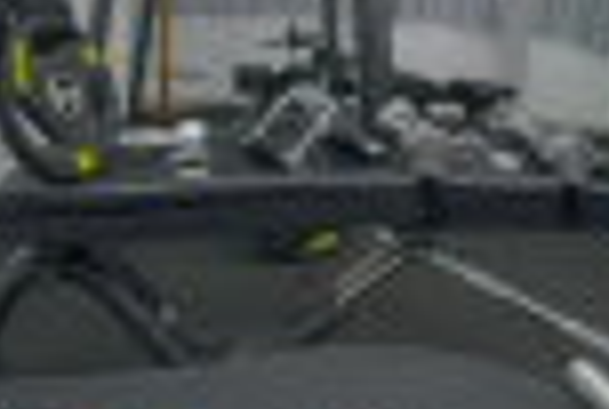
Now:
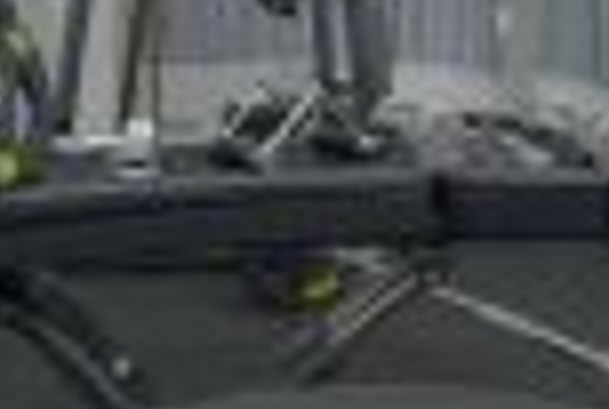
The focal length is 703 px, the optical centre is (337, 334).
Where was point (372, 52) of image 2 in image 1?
[376, 25]
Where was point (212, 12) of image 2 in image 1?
out of view
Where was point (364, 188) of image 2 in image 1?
[367, 189]
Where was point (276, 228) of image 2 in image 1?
[300, 219]
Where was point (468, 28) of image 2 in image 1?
out of view
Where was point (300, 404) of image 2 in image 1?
[327, 359]
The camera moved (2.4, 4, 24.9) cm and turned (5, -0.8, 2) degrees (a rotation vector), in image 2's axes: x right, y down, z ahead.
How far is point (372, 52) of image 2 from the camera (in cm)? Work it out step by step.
In image 1: (376, 25)
Lens distortion: too large to triangulate
Depth by eye ~ 206.3 cm
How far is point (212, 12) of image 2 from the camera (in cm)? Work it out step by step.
In image 1: out of view, so can't triangulate
Depth by eye ~ 400.4 cm
